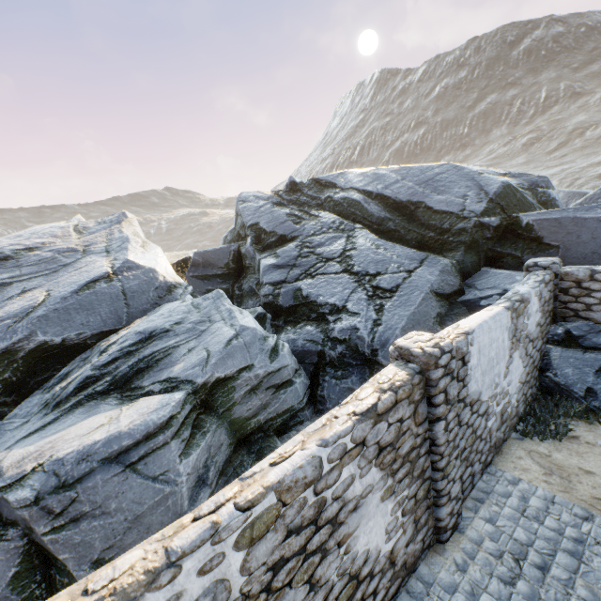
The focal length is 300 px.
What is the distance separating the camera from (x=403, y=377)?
386 centimetres

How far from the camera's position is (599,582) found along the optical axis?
155 inches

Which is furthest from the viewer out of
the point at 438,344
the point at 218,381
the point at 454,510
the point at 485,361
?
the point at 218,381

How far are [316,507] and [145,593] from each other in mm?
1556

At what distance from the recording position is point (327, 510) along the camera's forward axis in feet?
10.2

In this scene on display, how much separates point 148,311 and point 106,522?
6.72 m

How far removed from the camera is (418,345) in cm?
418

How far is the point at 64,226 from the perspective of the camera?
1424 centimetres

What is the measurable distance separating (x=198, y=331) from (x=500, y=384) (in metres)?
6.96

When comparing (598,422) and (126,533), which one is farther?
(598,422)

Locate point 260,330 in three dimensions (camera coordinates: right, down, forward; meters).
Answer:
(-1.03, 0.77, 7.79)

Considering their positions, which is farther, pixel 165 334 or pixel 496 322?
pixel 165 334

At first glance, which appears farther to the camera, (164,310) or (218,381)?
(164,310)

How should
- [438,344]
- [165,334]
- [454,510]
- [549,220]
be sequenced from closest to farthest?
1. [438,344]
2. [454,510]
3. [165,334]
4. [549,220]

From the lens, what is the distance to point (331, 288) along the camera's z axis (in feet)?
30.0

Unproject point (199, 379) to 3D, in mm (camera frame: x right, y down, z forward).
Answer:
(-2044, 1607, 6086)

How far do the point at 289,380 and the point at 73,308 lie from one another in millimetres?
6864

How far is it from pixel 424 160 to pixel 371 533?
256 feet

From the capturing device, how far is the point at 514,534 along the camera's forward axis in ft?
15.3

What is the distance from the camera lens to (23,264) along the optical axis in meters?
11.5

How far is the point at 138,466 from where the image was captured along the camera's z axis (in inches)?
197

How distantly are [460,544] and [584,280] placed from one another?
6.63 meters

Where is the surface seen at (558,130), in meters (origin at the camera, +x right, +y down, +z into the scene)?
(39.30, -25.84, 45.81)
